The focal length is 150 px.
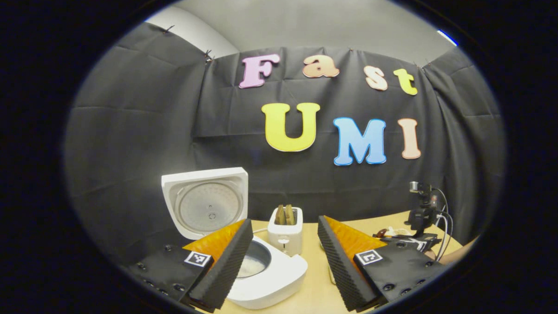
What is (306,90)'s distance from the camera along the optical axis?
2.822 feet

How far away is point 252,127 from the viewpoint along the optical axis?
911 mm

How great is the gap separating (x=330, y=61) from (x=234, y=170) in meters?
1.04

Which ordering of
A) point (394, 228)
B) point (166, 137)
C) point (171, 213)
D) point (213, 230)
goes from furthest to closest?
1. point (166, 137)
2. point (394, 228)
3. point (213, 230)
4. point (171, 213)

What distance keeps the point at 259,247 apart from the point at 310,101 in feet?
2.98

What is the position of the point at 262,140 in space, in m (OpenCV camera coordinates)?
(-0.100, -0.112, 0.901)

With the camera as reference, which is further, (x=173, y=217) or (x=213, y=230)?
(x=213, y=230)

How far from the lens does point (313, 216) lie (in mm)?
869

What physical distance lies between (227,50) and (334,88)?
217.0cm

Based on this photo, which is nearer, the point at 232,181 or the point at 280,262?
the point at 280,262

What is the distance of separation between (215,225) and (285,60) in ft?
3.91

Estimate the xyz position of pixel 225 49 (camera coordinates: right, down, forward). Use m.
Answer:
(-0.907, -2.014, 1.706)

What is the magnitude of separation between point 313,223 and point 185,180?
0.77 meters

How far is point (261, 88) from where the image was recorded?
2.992 ft

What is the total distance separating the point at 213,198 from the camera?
392mm

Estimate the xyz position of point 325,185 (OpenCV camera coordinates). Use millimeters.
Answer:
(283, 197, 850)

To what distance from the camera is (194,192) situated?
0.34 meters

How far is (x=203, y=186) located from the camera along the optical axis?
360 millimetres

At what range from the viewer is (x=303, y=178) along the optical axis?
87.2cm

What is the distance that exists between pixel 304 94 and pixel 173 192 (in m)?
0.90

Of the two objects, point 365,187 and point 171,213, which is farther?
point 365,187

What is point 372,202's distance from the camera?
0.79 metres

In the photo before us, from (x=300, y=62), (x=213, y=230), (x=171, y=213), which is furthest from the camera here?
(x=300, y=62)
